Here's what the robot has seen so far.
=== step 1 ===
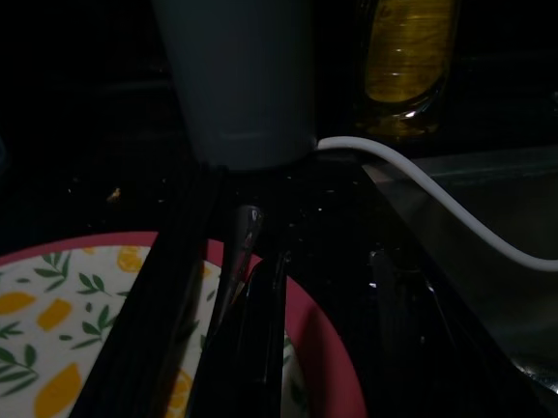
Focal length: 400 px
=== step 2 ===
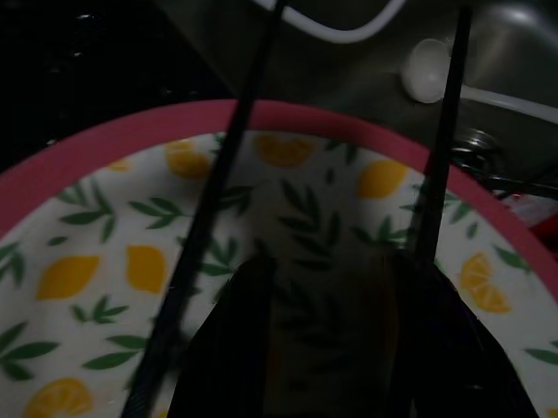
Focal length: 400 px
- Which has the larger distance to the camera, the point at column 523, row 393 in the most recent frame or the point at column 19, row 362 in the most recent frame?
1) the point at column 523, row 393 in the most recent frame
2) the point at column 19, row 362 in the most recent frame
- 2
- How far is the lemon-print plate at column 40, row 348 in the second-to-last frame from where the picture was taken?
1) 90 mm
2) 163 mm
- 2
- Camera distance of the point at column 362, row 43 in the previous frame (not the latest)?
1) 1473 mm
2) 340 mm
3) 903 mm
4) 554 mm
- 2
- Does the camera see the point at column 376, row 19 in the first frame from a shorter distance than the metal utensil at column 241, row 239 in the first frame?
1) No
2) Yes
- 1
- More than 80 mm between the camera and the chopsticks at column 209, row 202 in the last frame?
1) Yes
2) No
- 1
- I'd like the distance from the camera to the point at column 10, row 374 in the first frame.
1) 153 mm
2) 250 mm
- 1
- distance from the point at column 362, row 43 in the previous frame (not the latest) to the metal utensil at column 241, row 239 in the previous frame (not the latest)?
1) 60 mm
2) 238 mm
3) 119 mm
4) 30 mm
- 2
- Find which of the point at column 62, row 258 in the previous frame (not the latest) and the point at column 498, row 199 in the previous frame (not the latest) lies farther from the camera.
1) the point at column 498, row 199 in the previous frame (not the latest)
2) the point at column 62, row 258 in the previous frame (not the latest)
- 1
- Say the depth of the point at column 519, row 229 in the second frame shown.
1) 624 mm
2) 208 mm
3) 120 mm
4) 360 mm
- 3
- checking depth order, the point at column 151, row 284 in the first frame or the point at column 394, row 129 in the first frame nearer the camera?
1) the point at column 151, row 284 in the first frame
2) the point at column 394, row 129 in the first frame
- 1
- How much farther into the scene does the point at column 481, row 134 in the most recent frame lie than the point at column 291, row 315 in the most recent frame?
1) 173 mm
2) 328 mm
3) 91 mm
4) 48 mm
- 2
